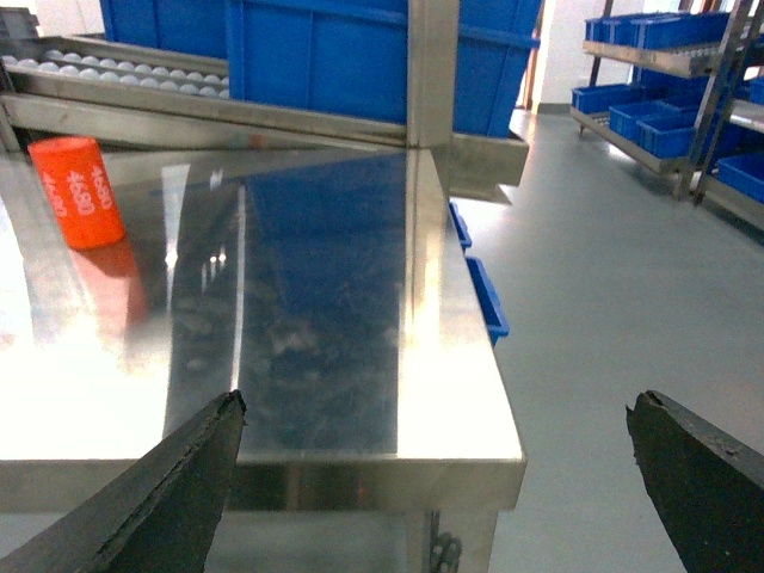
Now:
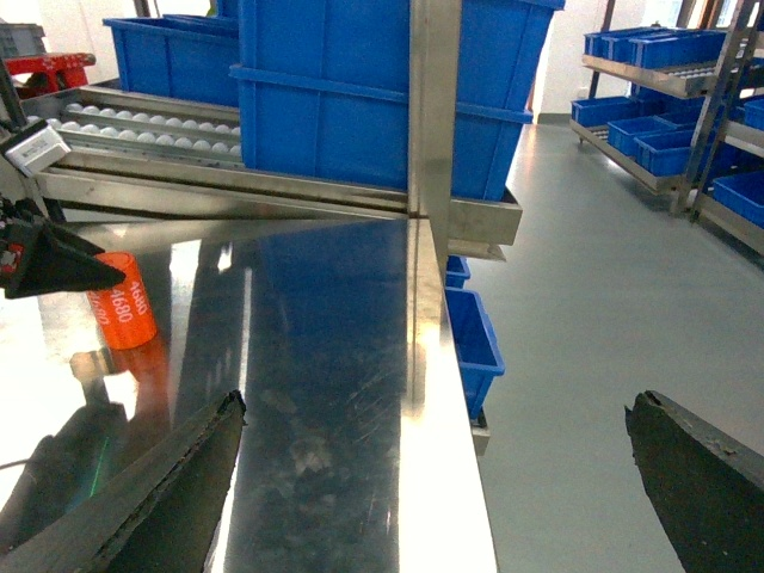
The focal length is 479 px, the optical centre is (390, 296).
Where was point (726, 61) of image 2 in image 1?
[731, 40]
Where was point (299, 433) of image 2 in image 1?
[279, 319]
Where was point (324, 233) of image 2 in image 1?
[316, 160]
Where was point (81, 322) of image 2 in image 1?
[41, 227]
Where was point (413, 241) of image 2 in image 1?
[413, 170]
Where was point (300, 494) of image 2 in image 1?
[277, 372]
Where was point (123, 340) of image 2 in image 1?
[84, 237]
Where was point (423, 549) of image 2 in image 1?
[426, 422]
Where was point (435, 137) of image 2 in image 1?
[436, 56]
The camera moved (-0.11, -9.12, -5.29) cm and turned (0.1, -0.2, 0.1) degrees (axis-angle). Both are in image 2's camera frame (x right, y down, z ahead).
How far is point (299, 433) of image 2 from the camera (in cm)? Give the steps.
Match in image 1: (279, 319)
Lens distortion: small
Corrected for the turn = (279, 319) rotated by (-0.1, 0.2, -0.1) degrees = (281, 320)
Disparity in y = 320 - 433 = -113 px
Pixels from centre = 320 - 296 = 24 px
Depth = (focal length · move down - pixels from centre · move ahead) / disparity = (479 · (-9.12) - 24 · (-5.29)) / (-113) = (-4368.48 - (-126.96)) / (-113) = -4241.52 / (-113) = 37.5 cm
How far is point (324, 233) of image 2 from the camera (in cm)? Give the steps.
Match in image 1: (316, 160)
Lens distortion: small
Corrected for the turn = (316, 160) rotated by (-0.1, 0.2, -0.1) degrees = (318, 161)
Disparity in y = 161 - 233 = -72 px
Pixels from centre = 161 - 296 = -135 px
Depth = (focal length · move down - pixels from centre · move ahead) / disparity = (479 · (-9.12) - (-135) · (-5.29)) / (-72) = (-4368.48 - 714.15) / (-72) = -5082.63 / (-72) = 70.6 cm
